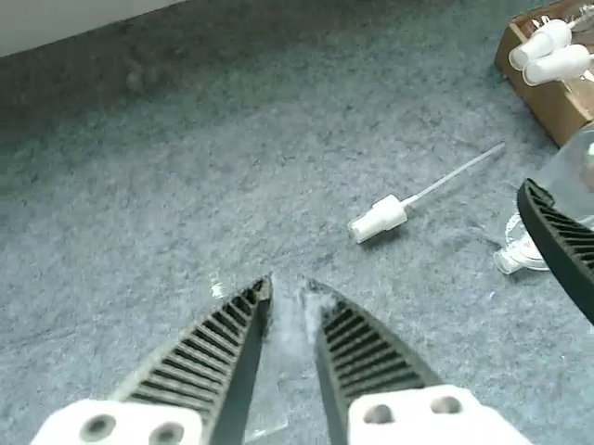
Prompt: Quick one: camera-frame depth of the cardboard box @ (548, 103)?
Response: About 0.334 metres

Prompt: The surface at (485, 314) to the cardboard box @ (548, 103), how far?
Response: About 0.177 metres

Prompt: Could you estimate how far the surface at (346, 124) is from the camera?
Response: About 0.365 metres

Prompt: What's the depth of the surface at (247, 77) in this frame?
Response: About 0.393 metres

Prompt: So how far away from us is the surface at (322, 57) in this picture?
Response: About 0.394 metres

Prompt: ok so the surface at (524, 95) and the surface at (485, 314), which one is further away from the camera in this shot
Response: The surface at (524, 95)

